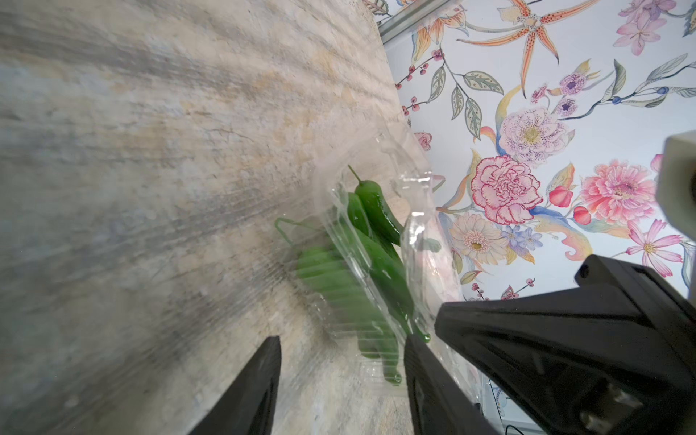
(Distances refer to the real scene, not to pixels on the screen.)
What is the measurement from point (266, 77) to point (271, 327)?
0.160 metres

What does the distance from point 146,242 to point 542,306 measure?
0.569 feet

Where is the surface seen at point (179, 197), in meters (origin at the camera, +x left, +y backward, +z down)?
(0.074, -0.110, -0.006)

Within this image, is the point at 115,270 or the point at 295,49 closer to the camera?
the point at 115,270

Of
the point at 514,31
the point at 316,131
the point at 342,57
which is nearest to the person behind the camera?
the point at 316,131

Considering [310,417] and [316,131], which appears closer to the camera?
[310,417]

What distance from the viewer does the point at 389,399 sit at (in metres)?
0.218

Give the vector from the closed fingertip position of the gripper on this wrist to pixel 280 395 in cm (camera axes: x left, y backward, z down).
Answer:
(3.4, -3.3, 4.0)

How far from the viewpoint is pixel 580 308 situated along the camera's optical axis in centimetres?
10.9

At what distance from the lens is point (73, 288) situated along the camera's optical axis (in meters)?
0.077

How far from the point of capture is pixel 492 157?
22.13 inches

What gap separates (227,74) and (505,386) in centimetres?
21.8

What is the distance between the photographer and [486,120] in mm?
552

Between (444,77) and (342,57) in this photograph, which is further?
(444,77)

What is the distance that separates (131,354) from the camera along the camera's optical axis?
85 mm

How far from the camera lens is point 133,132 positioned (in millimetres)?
101

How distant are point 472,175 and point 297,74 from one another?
0.512 m

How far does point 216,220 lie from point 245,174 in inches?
1.30

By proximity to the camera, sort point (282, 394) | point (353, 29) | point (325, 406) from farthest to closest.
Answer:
point (353, 29) → point (325, 406) → point (282, 394)

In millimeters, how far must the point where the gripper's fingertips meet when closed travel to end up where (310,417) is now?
79

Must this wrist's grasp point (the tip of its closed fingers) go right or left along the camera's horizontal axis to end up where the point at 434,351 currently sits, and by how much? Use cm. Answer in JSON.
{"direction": "right", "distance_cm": 4.8}

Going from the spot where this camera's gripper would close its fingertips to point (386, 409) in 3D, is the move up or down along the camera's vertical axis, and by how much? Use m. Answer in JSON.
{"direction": "down", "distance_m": 0.110}

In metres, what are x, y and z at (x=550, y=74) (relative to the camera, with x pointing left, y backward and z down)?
(-0.412, -0.488, -0.258)

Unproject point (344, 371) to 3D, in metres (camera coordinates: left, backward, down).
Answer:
(0.000, -0.176, 0.108)

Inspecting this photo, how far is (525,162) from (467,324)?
22.14 inches

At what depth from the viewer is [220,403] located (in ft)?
0.208

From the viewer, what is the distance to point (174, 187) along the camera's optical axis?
10.9cm
